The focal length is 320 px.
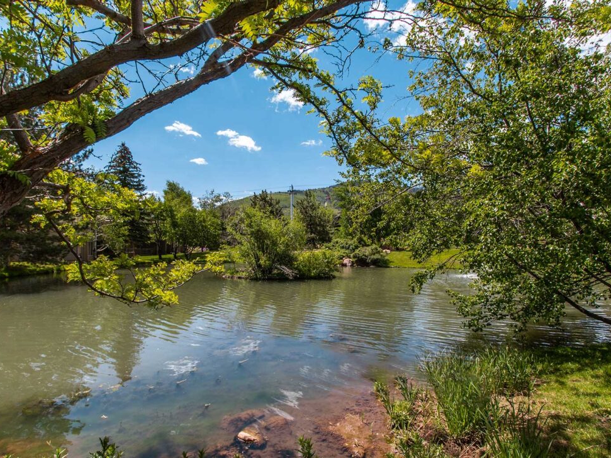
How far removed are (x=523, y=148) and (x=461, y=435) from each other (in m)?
4.22

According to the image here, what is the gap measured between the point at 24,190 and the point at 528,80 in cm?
652

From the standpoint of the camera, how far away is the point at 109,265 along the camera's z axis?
13.6ft

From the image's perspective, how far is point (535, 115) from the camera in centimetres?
530

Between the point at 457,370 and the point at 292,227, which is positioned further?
the point at 292,227

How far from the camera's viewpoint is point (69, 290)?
56.6ft

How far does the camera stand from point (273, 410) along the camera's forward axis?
5359mm

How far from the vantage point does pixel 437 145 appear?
5.57 metres

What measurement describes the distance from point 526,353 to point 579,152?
394 centimetres

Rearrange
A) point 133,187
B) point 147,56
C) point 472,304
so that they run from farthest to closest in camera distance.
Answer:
point 133,187 > point 472,304 > point 147,56

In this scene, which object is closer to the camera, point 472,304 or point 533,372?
point 533,372

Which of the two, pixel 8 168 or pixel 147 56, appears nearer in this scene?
pixel 147 56

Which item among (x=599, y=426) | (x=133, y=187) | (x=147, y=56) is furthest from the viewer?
(x=133, y=187)

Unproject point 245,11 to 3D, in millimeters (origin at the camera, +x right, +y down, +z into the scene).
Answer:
(-388, -1410, 2102)

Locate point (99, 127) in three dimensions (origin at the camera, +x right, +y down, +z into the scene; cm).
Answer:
(-163, -80, 255)

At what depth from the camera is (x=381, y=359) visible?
25.5 ft

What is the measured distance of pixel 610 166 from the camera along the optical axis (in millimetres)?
4054

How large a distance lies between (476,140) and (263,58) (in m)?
4.24

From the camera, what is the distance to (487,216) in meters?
5.47

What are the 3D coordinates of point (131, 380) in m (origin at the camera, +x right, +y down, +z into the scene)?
(-3.59, 3.14, 6.67)

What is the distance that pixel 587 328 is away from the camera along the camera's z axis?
9.73m

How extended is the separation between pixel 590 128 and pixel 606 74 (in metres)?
2.04

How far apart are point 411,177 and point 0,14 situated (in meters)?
6.29
